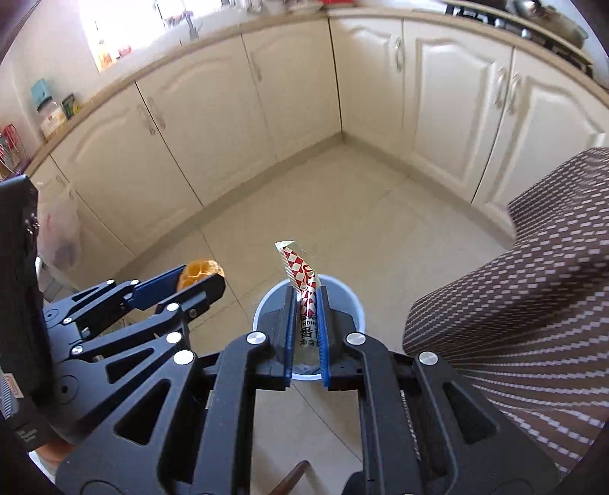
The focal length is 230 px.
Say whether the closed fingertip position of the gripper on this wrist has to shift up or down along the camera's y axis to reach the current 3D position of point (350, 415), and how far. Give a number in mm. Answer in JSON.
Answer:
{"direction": "down", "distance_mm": 490}

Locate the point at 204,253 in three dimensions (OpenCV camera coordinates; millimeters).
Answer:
(-457, 87, 983)

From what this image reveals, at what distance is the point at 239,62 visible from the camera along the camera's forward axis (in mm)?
707

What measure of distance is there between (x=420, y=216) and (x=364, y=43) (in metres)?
0.791

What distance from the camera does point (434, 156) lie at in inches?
33.08

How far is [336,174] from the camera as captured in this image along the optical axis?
1160mm

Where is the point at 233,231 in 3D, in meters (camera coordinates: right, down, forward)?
(-0.333, -0.012, 1.031)

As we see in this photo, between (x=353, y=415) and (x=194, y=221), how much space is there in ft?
3.419

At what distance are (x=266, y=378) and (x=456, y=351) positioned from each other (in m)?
0.319

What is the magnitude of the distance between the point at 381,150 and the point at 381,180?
0.170 meters

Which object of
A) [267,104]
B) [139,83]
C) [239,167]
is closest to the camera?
[139,83]

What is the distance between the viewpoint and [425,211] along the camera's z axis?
92.9 centimetres

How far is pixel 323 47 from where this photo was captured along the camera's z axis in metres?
0.845

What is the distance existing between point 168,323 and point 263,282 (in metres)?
0.776

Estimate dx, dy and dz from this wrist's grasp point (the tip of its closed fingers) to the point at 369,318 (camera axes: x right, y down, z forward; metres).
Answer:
(0.201, 0.234, 0.579)

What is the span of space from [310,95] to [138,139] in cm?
79.9

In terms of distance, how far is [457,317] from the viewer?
25.0 centimetres

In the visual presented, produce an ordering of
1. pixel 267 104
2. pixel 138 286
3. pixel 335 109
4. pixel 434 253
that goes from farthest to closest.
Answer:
pixel 335 109 → pixel 267 104 → pixel 434 253 → pixel 138 286

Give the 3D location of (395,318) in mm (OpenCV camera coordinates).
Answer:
(288, 273, 689)

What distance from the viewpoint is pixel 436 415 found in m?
0.040

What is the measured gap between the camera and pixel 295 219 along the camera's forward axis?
3.329ft

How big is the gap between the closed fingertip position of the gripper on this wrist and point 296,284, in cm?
1.1

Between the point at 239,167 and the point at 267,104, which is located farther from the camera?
the point at 239,167

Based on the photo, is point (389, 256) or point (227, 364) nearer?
point (227, 364)

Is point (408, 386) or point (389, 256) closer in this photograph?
point (408, 386)

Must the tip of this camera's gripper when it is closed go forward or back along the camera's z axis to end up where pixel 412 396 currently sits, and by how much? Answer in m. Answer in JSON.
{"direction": "back", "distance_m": 0.072}

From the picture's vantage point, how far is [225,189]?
41.61 inches
